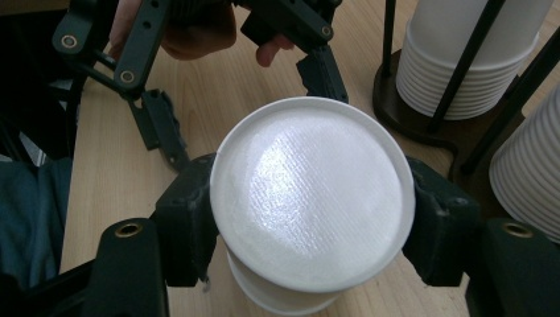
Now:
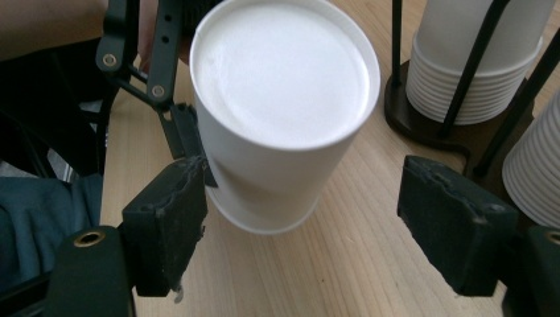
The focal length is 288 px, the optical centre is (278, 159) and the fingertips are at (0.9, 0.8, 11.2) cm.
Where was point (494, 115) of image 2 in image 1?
[485, 111]
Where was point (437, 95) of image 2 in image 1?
[428, 88]
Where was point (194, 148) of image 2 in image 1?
[171, 138]
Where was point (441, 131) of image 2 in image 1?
[430, 126]
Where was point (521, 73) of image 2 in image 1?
[514, 68]
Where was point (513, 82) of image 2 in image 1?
[506, 78]
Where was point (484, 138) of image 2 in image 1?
[473, 135]
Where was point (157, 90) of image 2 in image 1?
[126, 76]
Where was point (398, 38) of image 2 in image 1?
[390, 28]
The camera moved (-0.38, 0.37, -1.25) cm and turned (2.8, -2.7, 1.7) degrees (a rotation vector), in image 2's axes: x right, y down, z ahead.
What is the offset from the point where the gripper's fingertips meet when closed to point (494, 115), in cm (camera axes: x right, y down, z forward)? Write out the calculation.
Match in image 1: (485, 111)
Lens distortion: small
With the camera's turn undone = (485, 111) rotated by (-2.8, 2.7, -1.7) degrees = (503, 117)
Disparity in x = 503 - 494 = 9 px, too small to triangulate
Depth by eye: about 21.3 cm
Right of the camera: about 16.2 cm
Down from the camera: about -3.3 cm
From the fingertips = (right, down, depth) - fingertips = (16.2, -3.3, 21.3) - (0.9, 0.8, 11.2) = (15.3, -4.1, 10.1) cm
Would closing now pinch that exact spot? no
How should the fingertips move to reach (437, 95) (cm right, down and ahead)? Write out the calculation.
Match in image 1: (428, 88)
Lens distortion: small
With the camera's turn undone = (428, 88) rotated by (-2.8, 2.7, -1.7) degrees = (442, 96)
Disparity in x = 442 - 437 = 5 px, too small to triangulate
Depth by eye: about 20.5 cm
Right of the camera: about 11.5 cm
Down from the camera: about -4.6 cm
From the fingertips = (right, down, depth) - fingertips = (11.5, -4.6, 20.5) - (0.9, 0.8, 11.2) = (10.6, -5.4, 9.3) cm
Would closing now pinch that exact spot? no
